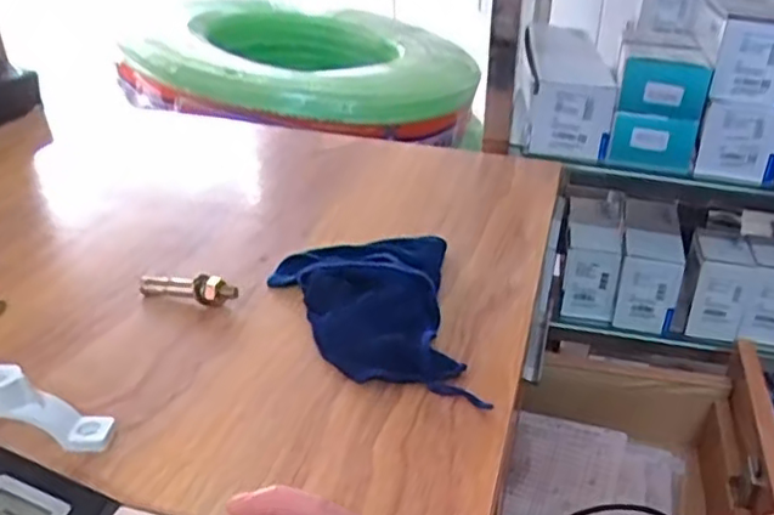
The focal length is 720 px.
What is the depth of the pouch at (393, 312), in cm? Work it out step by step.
Edges: (267, 279), (491, 408)
Actual size: about 16.9 cm
Size in the image = sqrt((491 - 267)^2 + (408 - 279)^2) = 258 px
Distance from the camera = focal length * actual size / size in the image = 720 * 16.9 / 258 = 47.2 cm
